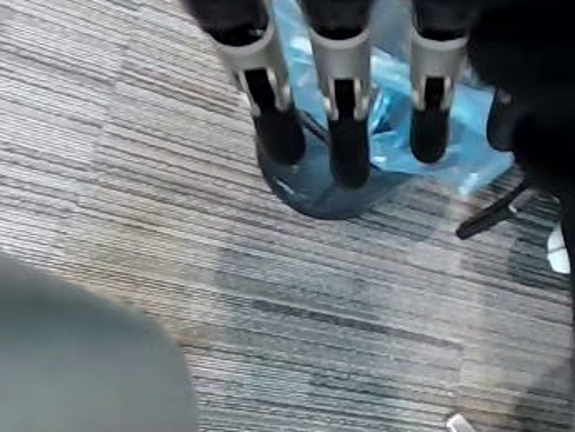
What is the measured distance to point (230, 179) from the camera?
599mm

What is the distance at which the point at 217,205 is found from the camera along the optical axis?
590 mm

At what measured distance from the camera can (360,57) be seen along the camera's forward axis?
141mm

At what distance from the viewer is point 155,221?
576 mm

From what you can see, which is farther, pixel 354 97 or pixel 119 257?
pixel 119 257

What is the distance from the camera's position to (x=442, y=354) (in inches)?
23.16

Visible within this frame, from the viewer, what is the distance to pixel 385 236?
0.614 metres

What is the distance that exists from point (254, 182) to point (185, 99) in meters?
0.116

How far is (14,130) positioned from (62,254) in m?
0.131

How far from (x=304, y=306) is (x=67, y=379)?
444 mm

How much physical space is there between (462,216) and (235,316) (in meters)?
0.315

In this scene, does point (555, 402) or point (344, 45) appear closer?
point (344, 45)

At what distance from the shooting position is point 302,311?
1.888ft

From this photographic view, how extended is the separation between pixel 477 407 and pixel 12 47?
0.644 metres

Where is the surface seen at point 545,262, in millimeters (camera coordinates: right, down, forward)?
(358, 62, 643)

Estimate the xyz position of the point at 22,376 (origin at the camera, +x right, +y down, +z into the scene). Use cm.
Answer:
(-6.2, 3.9, 13.5)

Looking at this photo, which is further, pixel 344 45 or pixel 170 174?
pixel 170 174

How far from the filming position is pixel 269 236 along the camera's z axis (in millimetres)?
591

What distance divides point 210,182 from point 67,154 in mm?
137

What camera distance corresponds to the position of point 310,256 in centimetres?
59.3

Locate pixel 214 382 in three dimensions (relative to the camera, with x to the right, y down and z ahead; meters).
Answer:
(-0.075, 0.175, 0.543)
